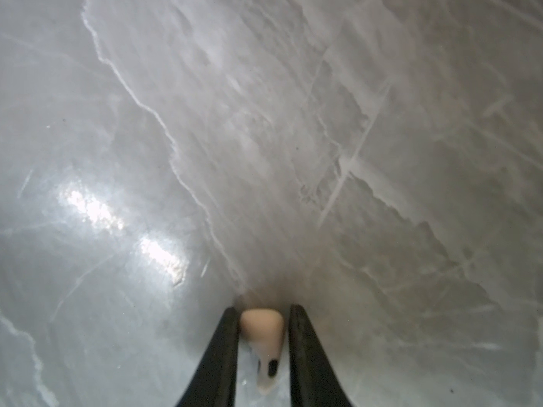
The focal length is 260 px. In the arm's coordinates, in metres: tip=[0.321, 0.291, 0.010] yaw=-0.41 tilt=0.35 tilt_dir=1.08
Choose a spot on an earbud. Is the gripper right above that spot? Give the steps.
Earbud: pixel (262, 322)
Going straight down, the gripper lands at: (260, 323)
Error right in the image ≈ 0.001 m
Error up in the image ≈ 0.001 m
Image right, in the arm's axes = (cos(yaw), sin(yaw)) = (cos(-0.41), sin(-0.41)) = (0.917, -0.399)
Image up, in the arm's axes = (-sin(yaw), cos(yaw)) = (0.399, 0.917)
Move = error right × image right + error up × image up = 0.001 × (0.917, -0.399) + 0.001 × (0.399, 0.917) = (0.001, 0.001) m
Target = tip + move = (0.321, 0.291) + (0.001, 0.001) = (0.322, 0.292) m
Length of the move = √(0.001² + 0.001²) = 0.001 m
Lined up (within 0.02 m)? 0.001 < 0.02, so yes
